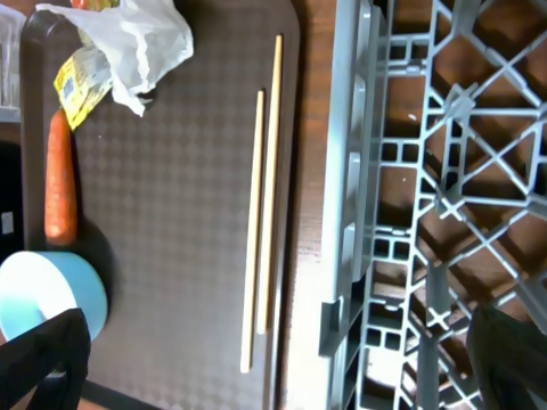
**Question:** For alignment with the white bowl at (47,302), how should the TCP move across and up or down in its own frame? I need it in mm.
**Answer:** left 263mm / down 198mm

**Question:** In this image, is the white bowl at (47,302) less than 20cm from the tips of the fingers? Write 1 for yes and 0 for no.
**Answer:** 0

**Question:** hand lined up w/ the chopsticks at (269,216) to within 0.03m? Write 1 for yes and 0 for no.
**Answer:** 0

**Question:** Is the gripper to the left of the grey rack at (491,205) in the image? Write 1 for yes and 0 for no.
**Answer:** 1

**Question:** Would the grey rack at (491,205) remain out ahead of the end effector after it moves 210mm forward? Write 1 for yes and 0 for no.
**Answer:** 0

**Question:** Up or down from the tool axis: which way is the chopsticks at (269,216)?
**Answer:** down

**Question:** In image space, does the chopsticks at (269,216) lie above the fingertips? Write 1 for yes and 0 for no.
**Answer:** 1

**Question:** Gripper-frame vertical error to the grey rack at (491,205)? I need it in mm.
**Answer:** down 29mm

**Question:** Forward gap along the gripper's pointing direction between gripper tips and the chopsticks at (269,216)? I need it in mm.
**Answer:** 197mm

